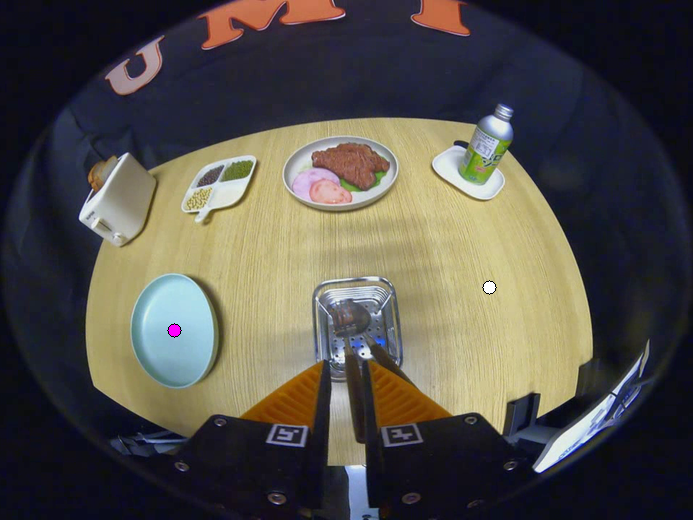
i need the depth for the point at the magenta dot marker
About 300 mm
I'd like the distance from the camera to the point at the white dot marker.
About 295 mm
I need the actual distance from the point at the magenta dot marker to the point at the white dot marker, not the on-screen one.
About 500 mm
